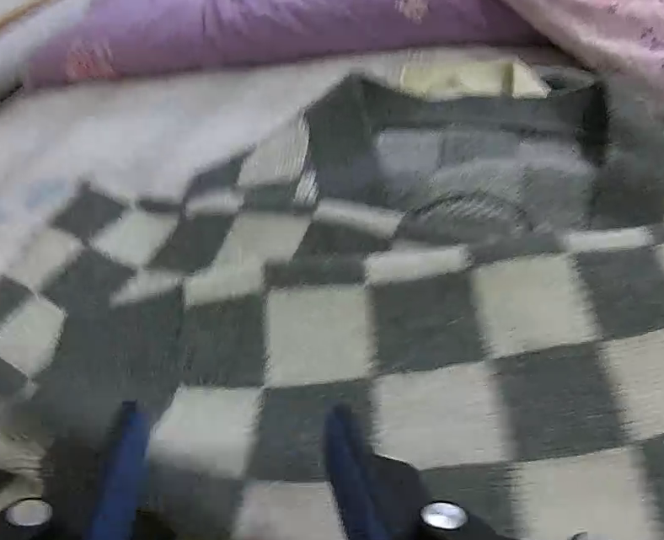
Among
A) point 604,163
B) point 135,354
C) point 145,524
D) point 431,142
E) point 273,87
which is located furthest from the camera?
point 273,87

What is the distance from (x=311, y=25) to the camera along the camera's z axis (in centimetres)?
54.8

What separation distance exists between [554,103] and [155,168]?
0.338m

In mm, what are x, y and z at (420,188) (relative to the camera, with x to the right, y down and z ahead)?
(49, -45, 283)

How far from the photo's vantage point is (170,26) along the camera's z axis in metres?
0.624

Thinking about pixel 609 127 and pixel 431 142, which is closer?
pixel 609 127

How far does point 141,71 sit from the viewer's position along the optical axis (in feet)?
2.144

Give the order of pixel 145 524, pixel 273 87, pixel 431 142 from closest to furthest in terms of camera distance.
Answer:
pixel 145 524, pixel 431 142, pixel 273 87

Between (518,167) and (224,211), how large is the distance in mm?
172

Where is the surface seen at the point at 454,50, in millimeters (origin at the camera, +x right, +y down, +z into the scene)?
(140, -233, 515)

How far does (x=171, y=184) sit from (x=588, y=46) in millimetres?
388

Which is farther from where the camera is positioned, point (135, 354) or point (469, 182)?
point (469, 182)

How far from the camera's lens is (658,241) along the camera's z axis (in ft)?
0.711

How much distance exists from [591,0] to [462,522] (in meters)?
0.480

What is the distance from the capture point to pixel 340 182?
29.7cm

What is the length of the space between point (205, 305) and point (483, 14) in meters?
0.440

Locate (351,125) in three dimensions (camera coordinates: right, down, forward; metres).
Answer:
(0.015, -0.094, 0.332)

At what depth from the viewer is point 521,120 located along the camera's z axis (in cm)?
31.2

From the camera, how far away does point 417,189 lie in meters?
0.282

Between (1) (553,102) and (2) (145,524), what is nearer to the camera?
(2) (145,524)

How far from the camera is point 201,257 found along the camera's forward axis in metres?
0.265

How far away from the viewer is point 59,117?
24.93 inches
